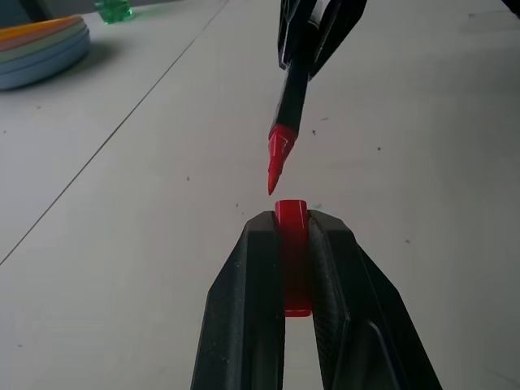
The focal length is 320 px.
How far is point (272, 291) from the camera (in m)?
0.063
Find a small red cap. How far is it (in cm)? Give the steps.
Pixel: (292, 218)
Endpoints: (290, 200), (295, 316)
Size in pixels = sqrt((295 - 290)^2 + (316 - 200)^2) = 116 px
Real size: about 3.3 cm
Depth = focal length * real size / size in pixels = 320 * 3.3 / 116 = 9.1 cm
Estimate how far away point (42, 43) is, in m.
0.388
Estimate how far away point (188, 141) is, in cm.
26.3
